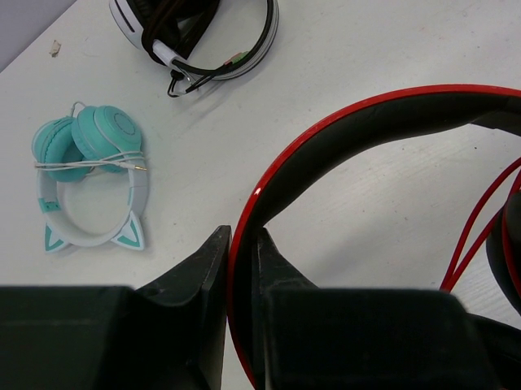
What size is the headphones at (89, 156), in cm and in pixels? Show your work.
Actual size ≈ 18.0 cm
Edge pixels: (88, 106), (92, 246)
Size in pixels = sqrt((92 - 88)^2 + (246 - 106)^2) = 140 px
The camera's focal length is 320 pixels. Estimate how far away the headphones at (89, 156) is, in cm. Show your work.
Depth = focal length * actual size / size in pixels = 320 * 18.0 / 140 = 41.1 cm
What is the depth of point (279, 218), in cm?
36.3
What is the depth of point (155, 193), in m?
0.426
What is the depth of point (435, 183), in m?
0.313
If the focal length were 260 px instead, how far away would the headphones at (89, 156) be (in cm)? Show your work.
Depth = focal length * actual size / size in pixels = 260 * 18.0 / 140 = 33.4 cm
